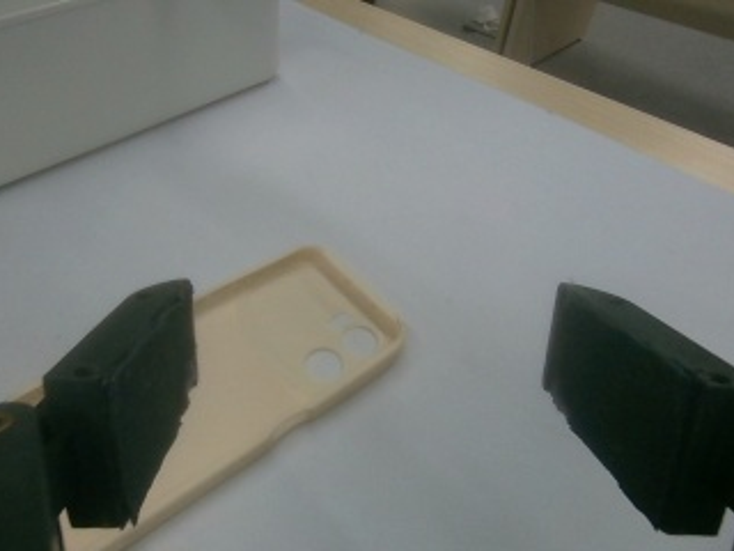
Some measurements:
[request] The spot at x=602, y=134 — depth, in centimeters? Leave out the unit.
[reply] 40.4
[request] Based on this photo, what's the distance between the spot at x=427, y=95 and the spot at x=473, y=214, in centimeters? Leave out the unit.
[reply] 14.0
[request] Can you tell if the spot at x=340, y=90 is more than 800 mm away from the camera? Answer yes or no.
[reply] no
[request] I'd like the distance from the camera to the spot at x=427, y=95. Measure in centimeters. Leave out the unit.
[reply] 39.4
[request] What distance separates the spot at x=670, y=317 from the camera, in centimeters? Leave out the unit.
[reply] 25.7
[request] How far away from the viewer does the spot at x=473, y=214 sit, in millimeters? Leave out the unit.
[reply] 302
